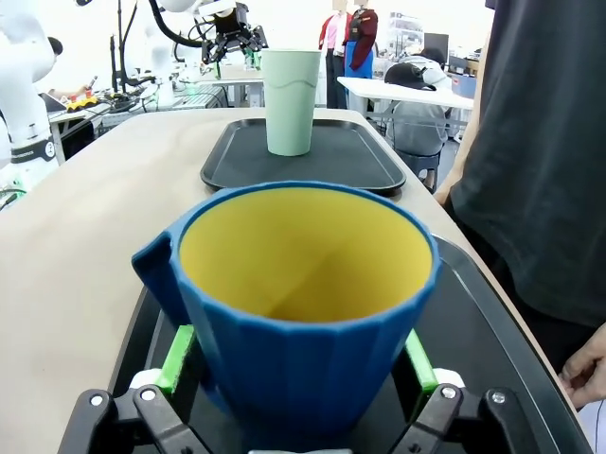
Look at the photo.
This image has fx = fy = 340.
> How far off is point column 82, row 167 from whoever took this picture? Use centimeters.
48.9
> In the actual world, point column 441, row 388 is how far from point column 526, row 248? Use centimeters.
27.9
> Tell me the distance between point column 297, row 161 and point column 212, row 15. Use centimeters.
42.3
